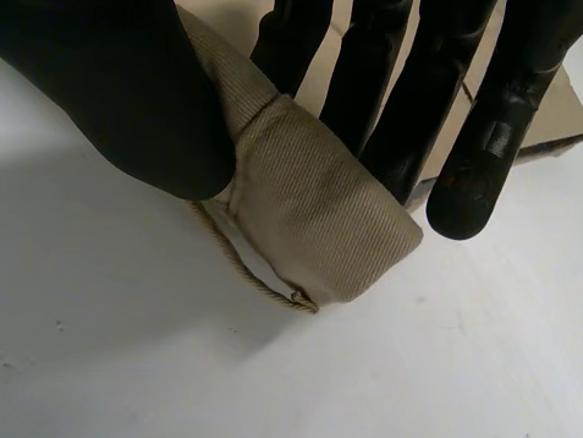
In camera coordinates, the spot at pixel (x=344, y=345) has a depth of 7.1 inches.
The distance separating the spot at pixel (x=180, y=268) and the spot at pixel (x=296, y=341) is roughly 1.9 inches.
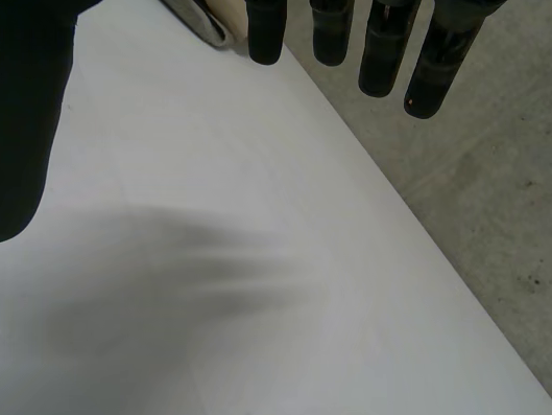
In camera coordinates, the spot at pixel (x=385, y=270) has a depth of 16.8 inches.
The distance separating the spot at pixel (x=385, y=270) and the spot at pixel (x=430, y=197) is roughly 11.6 inches.
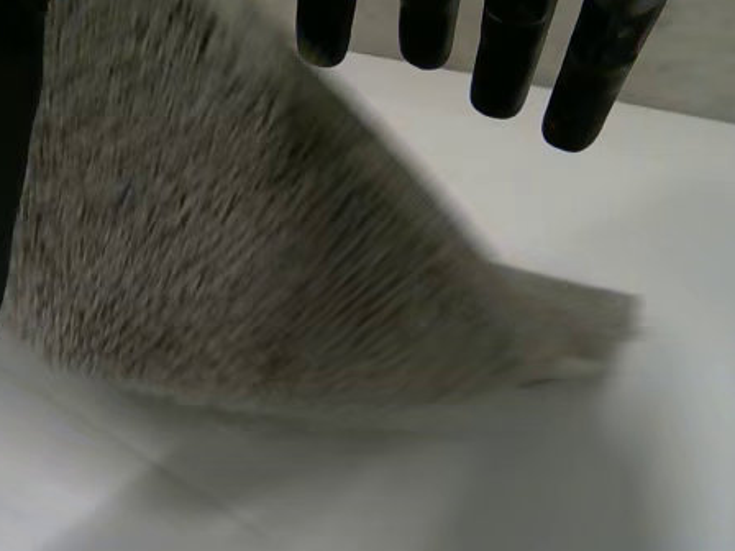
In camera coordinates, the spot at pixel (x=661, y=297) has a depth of 10.3 inches.
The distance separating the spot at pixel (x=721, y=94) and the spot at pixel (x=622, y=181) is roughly 9.4 inches.
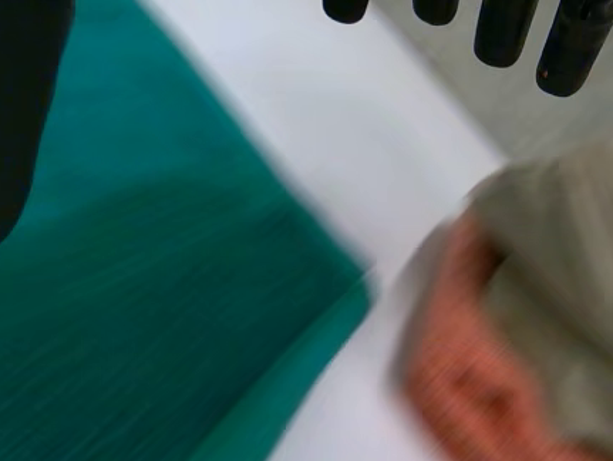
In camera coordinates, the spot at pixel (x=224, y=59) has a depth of 13.1 inches.
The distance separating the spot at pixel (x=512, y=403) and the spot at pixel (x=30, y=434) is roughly 6.8 inches.
